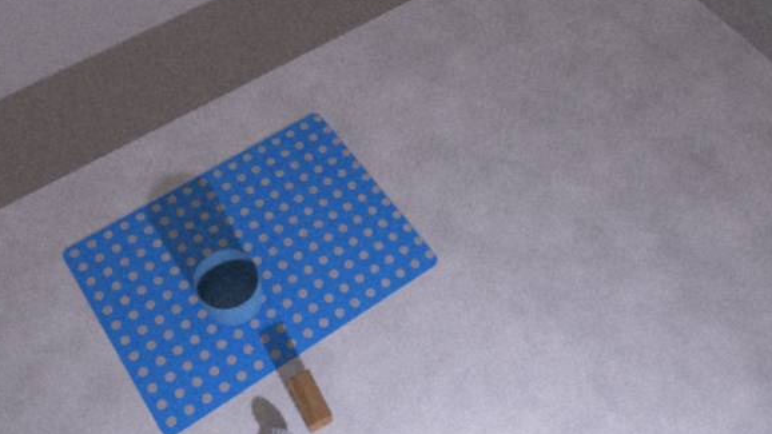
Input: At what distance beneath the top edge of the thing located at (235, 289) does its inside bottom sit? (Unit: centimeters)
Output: 4.9 centimetres
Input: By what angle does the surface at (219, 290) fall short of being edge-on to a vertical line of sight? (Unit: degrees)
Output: 90°
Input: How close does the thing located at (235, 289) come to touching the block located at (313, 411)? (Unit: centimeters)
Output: 9.1 centimetres
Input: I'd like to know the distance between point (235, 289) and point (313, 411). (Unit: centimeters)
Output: 17.8 centimetres
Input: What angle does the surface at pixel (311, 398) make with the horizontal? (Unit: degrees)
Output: 0°
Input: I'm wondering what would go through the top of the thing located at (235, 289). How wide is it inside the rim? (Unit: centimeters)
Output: 6.9 centimetres
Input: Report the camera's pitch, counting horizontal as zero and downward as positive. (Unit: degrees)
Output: 61°
